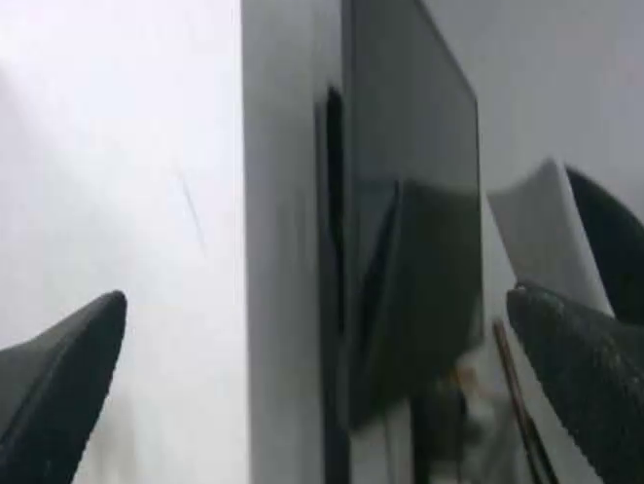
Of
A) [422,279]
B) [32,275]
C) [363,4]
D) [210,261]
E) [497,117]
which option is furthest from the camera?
[497,117]

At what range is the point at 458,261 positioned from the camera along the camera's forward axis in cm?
118.3

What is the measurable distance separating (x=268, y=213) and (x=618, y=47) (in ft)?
8.16

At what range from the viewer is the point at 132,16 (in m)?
0.91

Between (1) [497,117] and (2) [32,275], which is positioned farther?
(1) [497,117]

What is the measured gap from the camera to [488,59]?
9.487ft

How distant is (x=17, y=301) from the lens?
1.07m

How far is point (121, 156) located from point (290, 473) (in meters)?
0.57

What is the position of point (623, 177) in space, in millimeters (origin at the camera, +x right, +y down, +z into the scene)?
(1533, -244, 2556)

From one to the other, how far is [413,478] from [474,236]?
0.53 meters

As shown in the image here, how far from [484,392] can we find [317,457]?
1.96m

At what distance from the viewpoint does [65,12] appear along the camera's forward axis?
1008 millimetres

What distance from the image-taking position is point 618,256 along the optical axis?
1413 mm

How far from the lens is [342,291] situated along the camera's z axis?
834mm

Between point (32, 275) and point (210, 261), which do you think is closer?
point (210, 261)

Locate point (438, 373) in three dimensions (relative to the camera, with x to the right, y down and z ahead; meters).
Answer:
(0.240, 0.207, 1.005)

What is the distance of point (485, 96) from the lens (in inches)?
113.73

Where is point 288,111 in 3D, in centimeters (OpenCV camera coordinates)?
(-6.5, -18.4, 89.9)

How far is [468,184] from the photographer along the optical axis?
51.50 inches

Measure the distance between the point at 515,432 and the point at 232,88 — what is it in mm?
2556

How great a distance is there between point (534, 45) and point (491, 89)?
27.4cm

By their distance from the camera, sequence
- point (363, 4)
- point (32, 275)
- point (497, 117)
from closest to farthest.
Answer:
1. point (363, 4)
2. point (32, 275)
3. point (497, 117)
